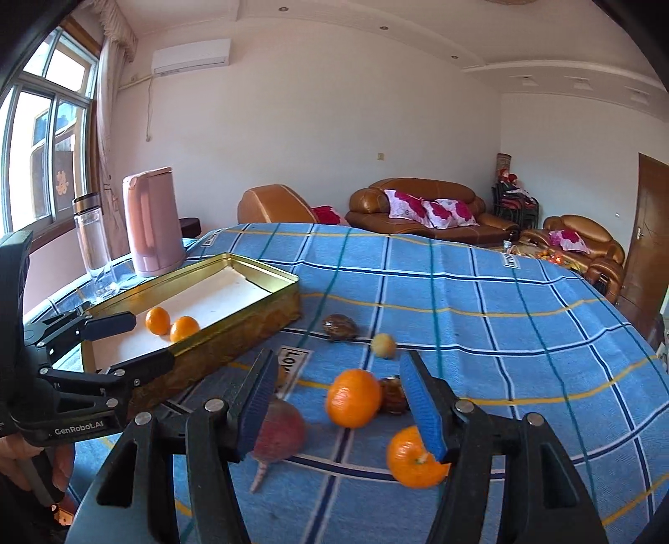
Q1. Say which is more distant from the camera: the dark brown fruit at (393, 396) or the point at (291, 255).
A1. The point at (291, 255).

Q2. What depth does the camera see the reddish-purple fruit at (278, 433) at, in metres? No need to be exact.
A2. Approx. 0.14 m.

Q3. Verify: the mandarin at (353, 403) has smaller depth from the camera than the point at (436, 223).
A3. Yes.

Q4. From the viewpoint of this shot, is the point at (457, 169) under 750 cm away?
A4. Yes.

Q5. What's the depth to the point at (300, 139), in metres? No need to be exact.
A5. Approx. 2.29 m.

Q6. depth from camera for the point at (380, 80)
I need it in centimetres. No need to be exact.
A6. Approx. 225 cm.

